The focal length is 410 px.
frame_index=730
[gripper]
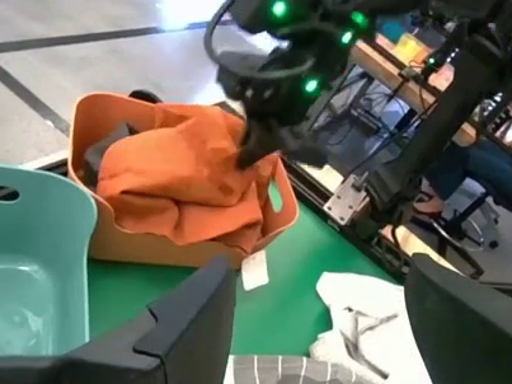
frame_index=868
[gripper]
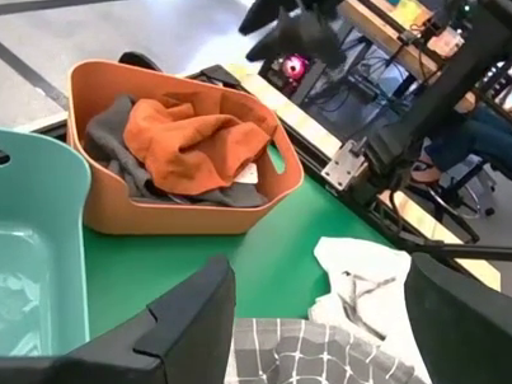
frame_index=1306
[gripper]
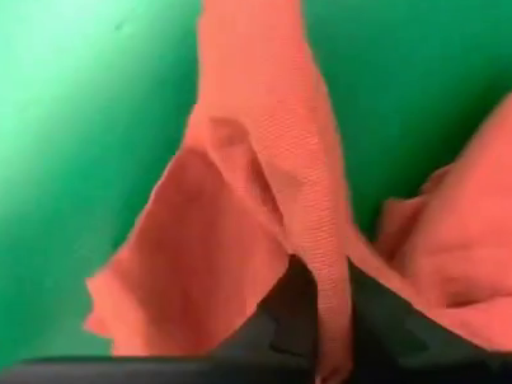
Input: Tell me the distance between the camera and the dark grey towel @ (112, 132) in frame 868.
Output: 48.9 cm
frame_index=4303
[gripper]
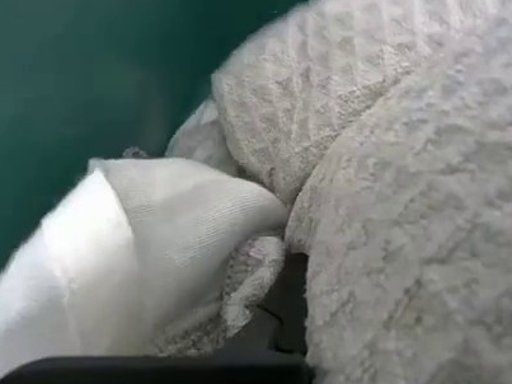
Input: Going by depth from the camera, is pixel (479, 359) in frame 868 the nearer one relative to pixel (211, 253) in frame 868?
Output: yes
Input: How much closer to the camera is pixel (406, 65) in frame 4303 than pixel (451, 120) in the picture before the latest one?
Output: 2.7 cm
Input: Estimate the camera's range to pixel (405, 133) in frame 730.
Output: 294.5 cm
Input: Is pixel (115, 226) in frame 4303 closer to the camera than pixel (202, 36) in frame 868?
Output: yes
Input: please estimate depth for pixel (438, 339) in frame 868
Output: 8.2 cm
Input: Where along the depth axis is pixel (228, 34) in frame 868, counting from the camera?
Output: 296.7 cm
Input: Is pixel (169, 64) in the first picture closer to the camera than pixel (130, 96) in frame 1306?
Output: no
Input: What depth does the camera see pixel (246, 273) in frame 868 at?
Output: 54.3 cm
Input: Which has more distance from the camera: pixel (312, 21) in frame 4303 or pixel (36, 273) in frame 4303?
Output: pixel (312, 21) in frame 4303
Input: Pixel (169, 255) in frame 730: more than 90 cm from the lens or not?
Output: no
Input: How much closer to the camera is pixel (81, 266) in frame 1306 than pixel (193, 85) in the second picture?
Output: 43.0 cm
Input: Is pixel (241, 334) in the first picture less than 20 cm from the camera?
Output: no
